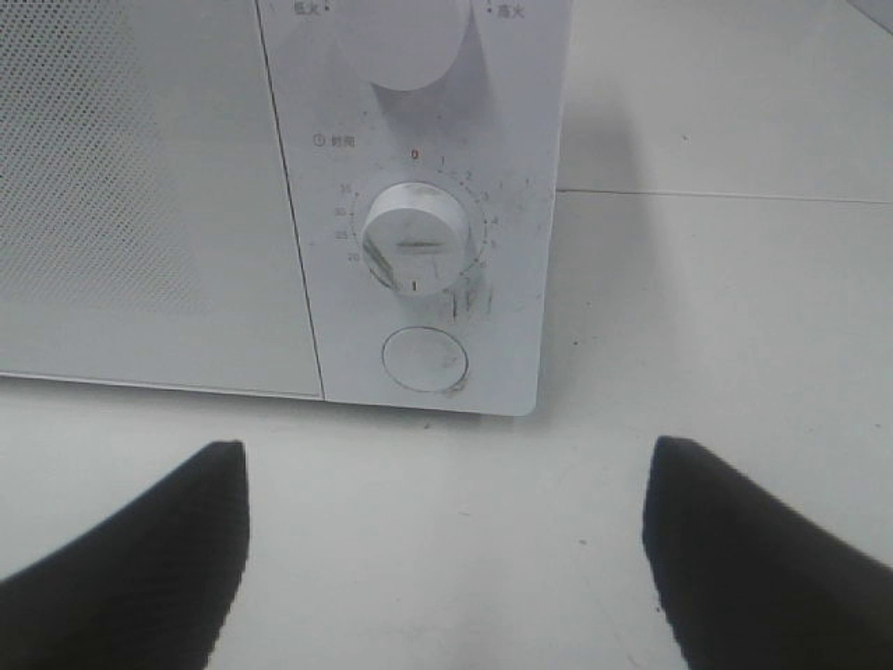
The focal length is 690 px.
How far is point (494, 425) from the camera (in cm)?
31.7
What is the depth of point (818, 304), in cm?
39.2
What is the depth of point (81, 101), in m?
0.24
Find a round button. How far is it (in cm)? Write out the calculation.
Position in the image: (422, 356)
Edge pixels: (383, 360), (466, 360)
Size in the image = 466 − 383 = 83 px
True size ≈ 3.5 cm
Distance = focal length × true size ÷ size in the image = 690 × 3.5 ÷ 83 = 29.1 cm
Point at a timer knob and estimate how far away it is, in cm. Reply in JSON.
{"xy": [413, 242], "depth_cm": 23.2}
